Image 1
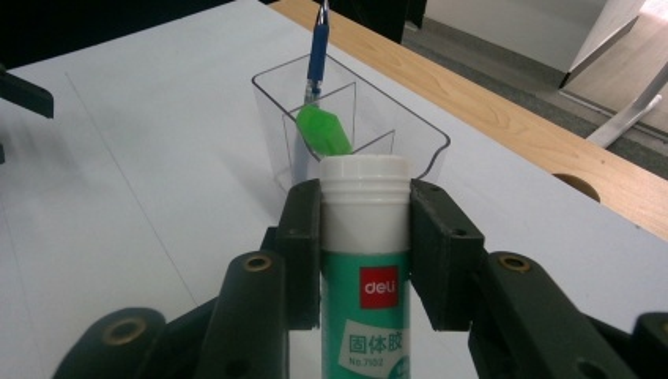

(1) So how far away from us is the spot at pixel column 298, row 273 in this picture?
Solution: 73 mm
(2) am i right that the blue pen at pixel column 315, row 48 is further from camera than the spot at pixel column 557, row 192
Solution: nope
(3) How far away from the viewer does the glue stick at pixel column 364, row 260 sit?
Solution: 86 mm
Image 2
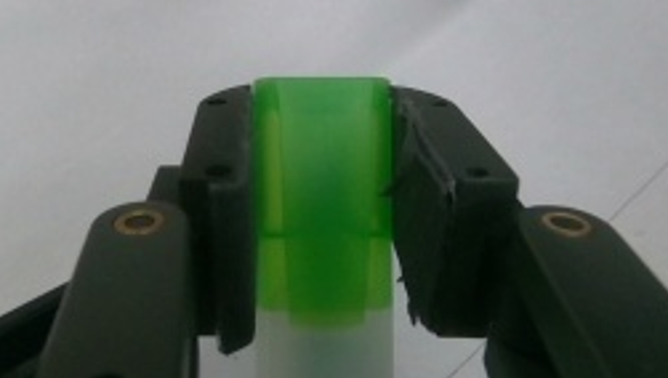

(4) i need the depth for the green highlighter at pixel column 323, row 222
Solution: 88 mm
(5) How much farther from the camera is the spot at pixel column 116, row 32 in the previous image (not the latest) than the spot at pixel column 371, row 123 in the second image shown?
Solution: 634 mm
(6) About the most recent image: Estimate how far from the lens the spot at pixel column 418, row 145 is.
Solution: 91 mm
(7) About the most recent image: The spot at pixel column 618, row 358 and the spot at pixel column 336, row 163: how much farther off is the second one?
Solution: 30 mm
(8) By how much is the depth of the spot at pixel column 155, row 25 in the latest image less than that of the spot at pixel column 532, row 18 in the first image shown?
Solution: 1227 mm
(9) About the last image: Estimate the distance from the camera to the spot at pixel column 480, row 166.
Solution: 84 mm
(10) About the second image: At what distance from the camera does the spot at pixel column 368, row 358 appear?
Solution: 88 mm
